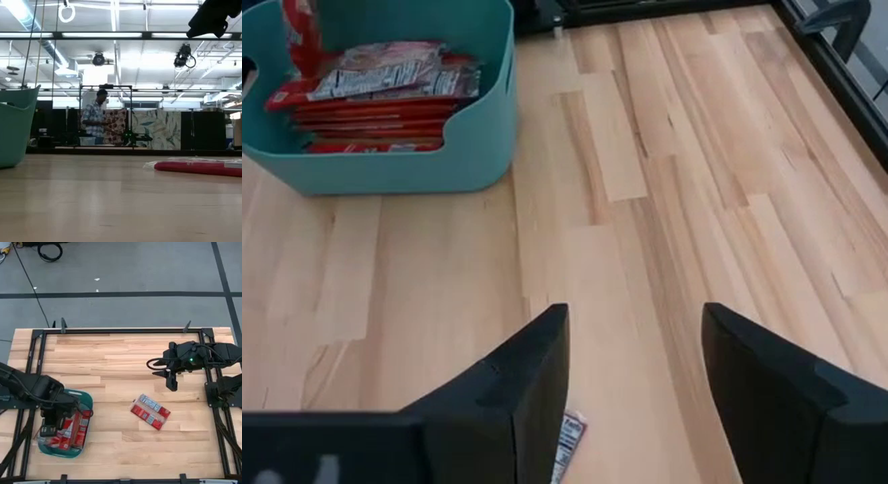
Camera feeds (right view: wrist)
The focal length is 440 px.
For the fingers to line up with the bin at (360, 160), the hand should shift 22.5 cm to the left.
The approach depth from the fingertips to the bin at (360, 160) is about 29.5 cm.
